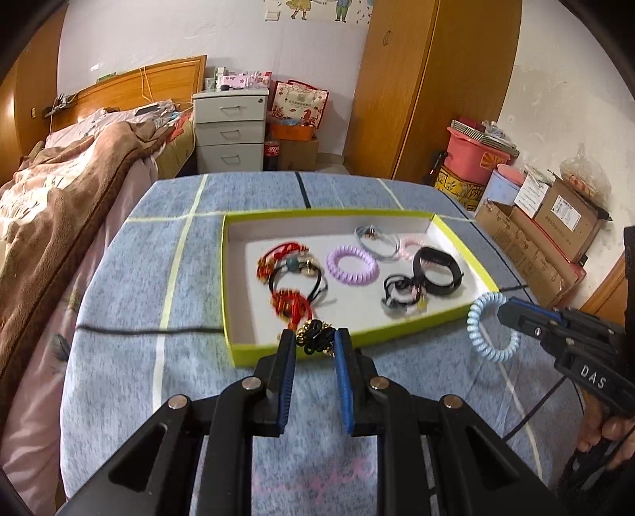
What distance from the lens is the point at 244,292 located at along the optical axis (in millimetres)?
210

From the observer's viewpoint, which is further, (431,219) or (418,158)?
(418,158)

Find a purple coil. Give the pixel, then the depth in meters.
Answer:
[351, 264], 0.254 meters

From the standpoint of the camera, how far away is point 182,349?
162mm

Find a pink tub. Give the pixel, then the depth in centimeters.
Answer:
[476,155], 80.2 centimeters

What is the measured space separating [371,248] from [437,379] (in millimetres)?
163

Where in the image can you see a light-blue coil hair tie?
(492, 326)

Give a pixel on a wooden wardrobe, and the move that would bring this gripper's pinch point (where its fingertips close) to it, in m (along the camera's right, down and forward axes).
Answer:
(429,87), offset (0.500, -0.837, 0.608)

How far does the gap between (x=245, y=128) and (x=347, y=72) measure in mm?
889

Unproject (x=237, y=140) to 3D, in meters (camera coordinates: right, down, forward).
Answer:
(-0.408, -0.714, 1.131)

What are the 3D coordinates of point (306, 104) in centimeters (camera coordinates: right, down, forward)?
(-4.8, -107.9, 128.7)

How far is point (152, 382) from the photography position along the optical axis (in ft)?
0.45

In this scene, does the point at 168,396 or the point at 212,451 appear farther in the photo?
the point at 168,396

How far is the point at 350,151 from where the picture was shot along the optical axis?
1.57m

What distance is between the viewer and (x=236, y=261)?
0.768ft

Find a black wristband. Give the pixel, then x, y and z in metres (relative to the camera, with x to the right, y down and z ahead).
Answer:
(437, 274), at (0.147, 0.001, 0.265)

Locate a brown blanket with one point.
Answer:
(60,191)

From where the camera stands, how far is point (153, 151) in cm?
71.6

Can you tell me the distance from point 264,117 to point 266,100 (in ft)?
0.32

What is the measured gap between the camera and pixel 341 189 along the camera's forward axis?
0.37 meters

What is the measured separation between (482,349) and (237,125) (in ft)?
4.41

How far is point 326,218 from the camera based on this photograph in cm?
27.3

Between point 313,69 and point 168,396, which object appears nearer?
point 168,396
